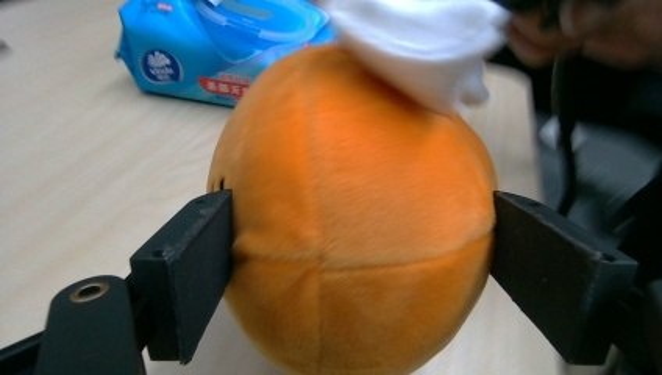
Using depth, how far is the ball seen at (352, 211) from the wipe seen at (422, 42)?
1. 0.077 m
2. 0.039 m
2
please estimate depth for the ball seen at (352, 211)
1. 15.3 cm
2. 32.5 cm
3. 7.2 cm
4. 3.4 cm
3
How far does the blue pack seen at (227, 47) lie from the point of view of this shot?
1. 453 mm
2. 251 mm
2
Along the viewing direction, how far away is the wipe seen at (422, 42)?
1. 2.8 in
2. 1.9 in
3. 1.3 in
1
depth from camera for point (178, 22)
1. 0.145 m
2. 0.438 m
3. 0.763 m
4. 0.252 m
4
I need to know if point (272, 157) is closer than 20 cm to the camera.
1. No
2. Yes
2
